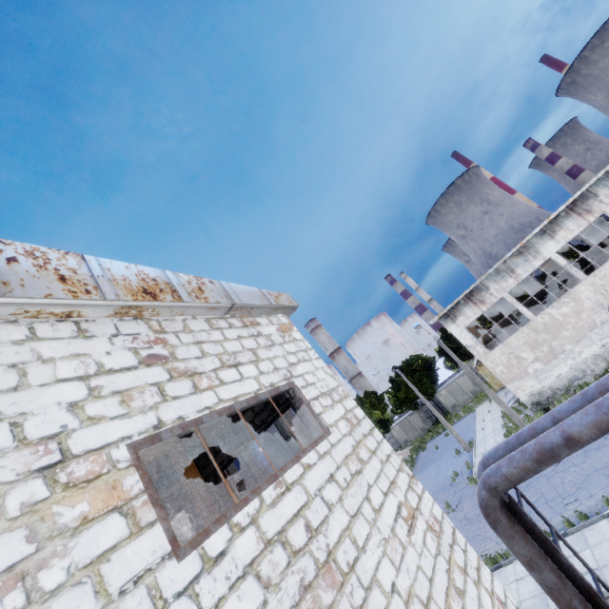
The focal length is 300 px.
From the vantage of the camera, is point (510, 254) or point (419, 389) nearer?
point (510, 254)

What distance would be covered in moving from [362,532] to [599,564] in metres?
12.4

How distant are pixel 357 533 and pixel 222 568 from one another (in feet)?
6.23

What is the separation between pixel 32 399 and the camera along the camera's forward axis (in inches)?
99.3

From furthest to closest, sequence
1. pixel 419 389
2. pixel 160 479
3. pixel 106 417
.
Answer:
pixel 419 389 → pixel 160 479 → pixel 106 417

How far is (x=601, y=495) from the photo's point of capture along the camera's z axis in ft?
40.5

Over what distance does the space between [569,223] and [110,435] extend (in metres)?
29.0

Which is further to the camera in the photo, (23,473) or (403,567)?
(403,567)

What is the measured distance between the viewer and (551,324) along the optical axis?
22.2 m

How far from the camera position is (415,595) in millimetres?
3629

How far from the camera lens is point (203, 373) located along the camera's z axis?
3.99m

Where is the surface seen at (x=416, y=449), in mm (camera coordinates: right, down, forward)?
(14469, 18780, 39406)

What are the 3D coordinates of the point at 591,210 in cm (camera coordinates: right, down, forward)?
(2002, -654, 2125)

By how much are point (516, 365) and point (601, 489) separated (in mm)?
11651

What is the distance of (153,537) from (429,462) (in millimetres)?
35867

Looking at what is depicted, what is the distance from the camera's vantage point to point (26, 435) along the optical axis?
2322 millimetres

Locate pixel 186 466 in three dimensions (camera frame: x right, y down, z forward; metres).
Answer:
(-3.02, 4.13, 7.76)

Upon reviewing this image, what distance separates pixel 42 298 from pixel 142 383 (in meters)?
1.25

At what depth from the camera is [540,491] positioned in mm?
15258

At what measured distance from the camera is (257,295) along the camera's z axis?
6.05 m

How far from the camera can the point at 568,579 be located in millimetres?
7461

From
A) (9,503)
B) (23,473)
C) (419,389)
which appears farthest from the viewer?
(419,389)

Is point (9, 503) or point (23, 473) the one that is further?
point (23, 473)
